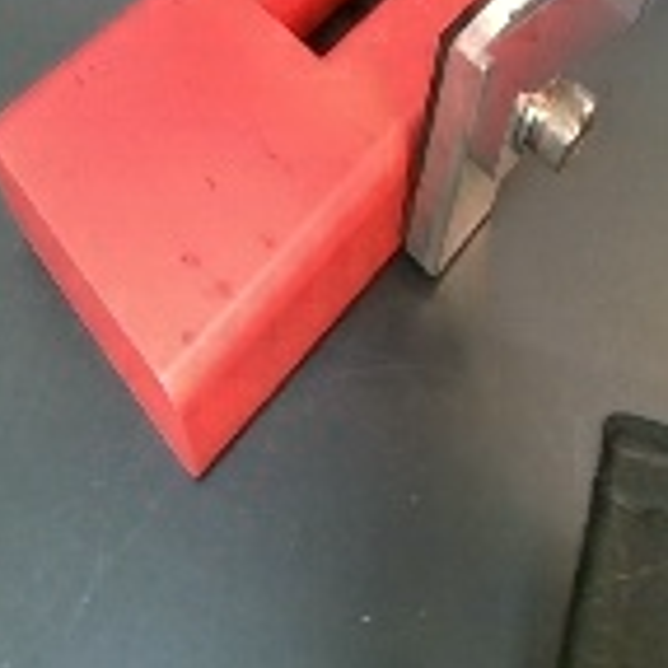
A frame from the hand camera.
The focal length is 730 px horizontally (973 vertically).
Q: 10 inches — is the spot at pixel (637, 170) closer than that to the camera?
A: Yes.
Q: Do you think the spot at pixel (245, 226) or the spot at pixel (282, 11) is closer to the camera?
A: The spot at pixel (245, 226).
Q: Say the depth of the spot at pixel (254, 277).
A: 4.7 inches.
